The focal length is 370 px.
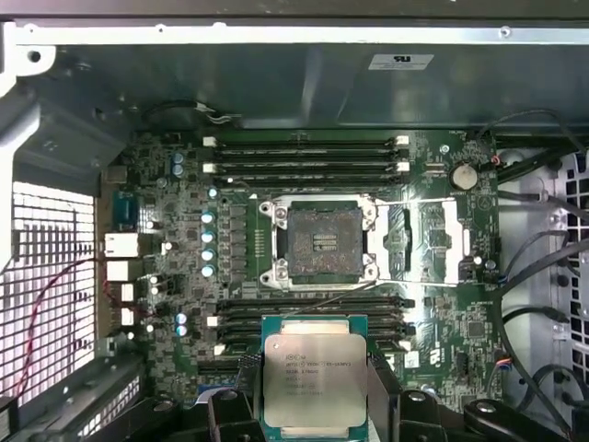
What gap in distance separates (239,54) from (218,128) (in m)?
0.131

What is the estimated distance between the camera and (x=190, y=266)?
287mm

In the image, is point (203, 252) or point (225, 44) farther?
point (203, 252)

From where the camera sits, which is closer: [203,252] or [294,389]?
[294,389]

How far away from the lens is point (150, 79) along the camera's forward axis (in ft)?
0.629

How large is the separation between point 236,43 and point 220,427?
5.24 inches

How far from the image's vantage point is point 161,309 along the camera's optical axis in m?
0.281

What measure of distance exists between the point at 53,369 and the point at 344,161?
0.236 meters

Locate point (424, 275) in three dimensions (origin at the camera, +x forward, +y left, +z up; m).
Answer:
(0.293, -0.106, -0.041)

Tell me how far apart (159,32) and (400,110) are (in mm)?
172

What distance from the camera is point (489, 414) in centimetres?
10.2

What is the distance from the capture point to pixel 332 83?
210 mm

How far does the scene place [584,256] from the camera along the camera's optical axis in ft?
0.938

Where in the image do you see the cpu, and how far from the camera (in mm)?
(314, 378), 150 mm

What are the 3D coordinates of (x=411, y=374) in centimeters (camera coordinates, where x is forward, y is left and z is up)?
(29.0, -9.5, -11.9)

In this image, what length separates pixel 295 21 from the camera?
5.65 inches

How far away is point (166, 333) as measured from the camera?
0.285 meters

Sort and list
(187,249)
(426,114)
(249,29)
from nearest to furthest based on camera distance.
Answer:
(249,29), (426,114), (187,249)
